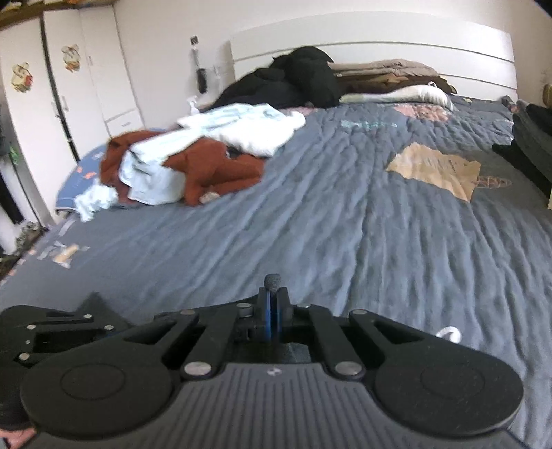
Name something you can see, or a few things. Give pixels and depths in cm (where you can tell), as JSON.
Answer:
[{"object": "white headboard", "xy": [380, 38], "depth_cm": 91.2}, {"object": "white wardrobe", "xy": [69, 86]}, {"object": "brown paper bag", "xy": [434, 166], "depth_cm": 41.2}, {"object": "rust-red garment", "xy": [214, 169], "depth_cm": 42.2}]

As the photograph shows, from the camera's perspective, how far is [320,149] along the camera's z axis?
1.797ft

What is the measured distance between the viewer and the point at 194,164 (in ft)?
1.270

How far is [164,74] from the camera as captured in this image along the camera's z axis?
61.54 inches

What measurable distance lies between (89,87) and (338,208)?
2060 millimetres

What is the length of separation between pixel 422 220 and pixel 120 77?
2.322 m

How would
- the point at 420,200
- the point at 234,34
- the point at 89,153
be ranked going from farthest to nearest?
the point at 234,34 > the point at 89,153 > the point at 420,200

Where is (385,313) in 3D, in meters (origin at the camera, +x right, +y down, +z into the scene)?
(0.100, 0.071, 0.205)

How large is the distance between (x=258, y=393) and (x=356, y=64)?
114.6 cm

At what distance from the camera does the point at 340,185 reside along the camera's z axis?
1.331ft

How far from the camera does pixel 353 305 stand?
0.721 feet

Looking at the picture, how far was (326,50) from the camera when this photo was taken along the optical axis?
1.053 m

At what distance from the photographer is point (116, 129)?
168.0cm

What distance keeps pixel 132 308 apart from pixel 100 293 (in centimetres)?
7.5

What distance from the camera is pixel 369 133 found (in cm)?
59.0

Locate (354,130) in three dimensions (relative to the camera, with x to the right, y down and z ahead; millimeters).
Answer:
(218, -271, 624)

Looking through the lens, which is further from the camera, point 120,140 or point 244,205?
point 120,140

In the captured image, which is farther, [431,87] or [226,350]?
[431,87]
